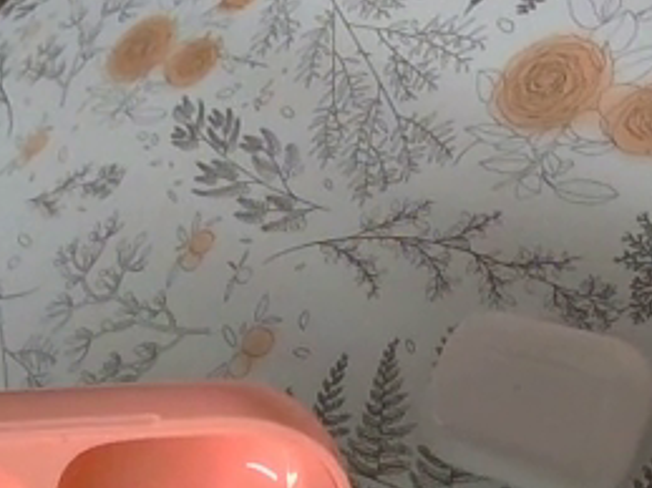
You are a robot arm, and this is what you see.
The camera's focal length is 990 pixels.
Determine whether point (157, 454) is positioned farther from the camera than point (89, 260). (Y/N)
N.

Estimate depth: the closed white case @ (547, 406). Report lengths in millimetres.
240

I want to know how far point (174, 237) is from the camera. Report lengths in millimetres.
381

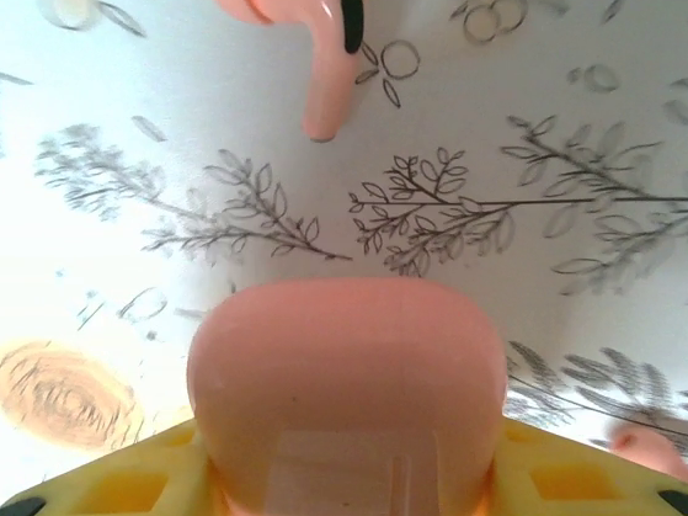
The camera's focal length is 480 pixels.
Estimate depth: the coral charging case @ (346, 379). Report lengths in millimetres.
64

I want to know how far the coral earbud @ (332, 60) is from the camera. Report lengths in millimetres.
64

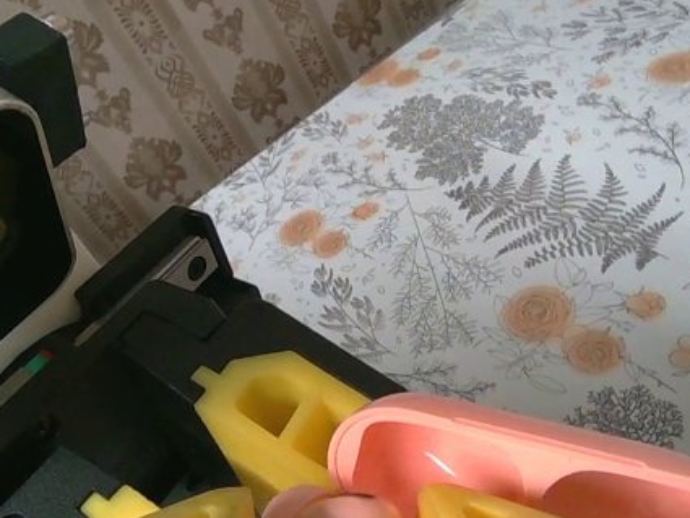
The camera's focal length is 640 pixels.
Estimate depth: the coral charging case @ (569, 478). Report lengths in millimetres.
86

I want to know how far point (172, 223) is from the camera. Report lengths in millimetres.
146

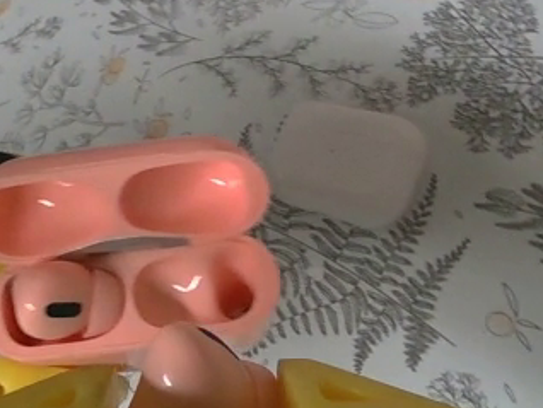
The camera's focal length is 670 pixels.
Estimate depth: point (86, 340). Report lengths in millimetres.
129

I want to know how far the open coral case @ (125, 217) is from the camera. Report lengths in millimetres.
128

